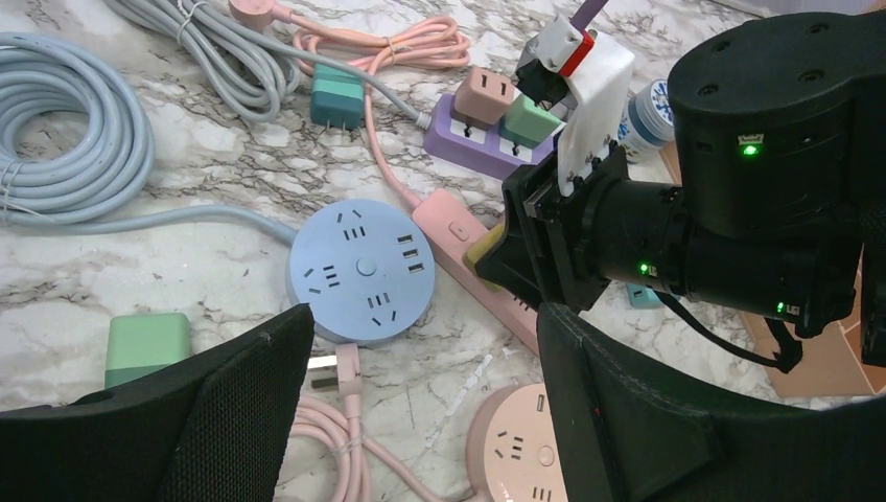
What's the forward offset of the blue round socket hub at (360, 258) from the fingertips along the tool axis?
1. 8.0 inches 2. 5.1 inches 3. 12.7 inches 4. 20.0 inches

2. 5.1 inches

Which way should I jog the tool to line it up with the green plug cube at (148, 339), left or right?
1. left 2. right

1. left

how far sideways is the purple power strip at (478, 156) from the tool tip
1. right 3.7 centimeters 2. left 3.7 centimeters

1. right 3.7 centimeters

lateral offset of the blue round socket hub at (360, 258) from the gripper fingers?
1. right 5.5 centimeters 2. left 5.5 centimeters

2. left 5.5 centimeters

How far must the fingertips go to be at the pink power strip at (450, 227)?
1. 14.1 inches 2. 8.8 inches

2. 8.8 inches

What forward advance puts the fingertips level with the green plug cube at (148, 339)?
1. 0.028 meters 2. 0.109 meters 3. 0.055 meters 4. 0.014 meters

3. 0.055 meters

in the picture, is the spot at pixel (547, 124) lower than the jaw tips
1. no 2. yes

1. no

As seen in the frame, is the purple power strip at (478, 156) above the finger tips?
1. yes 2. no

1. yes

